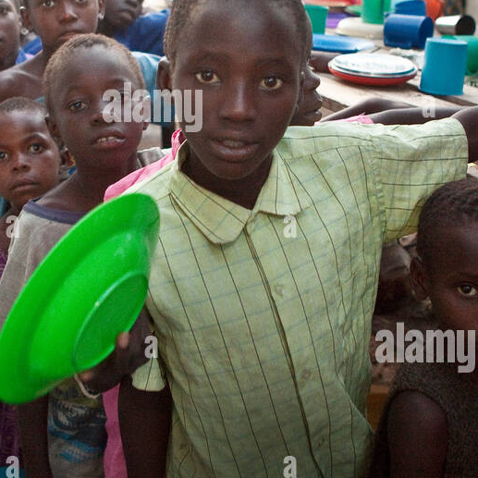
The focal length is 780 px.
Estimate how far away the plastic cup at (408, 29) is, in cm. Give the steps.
Endpoints: (383, 31), (433, 31)
Physical size ~ 20.6 cm
Size in the image = 433 - 383 = 50 px
Depth = focal length * physical size / size in the image = 780 * 20.6 / 50 = 321.4 cm
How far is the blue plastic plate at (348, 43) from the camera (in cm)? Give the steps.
Endpoints: (312, 42), (376, 47)
Physical size ~ 24.9 cm
Size in the image = sqrt((376 - 312)**2 + (47 - 42)**2) = 64 px
Depth = focal length * physical size / size in the image = 780 * 24.9 / 64 = 303.5 cm
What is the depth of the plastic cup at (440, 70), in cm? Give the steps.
Endpoints: (443, 37), (443, 96)
Physical size ~ 18.2 cm
Size in the image = 96 - 37 = 59 px
Depth = focal length * physical size / size in the image = 780 * 18.2 / 59 = 240.6 cm
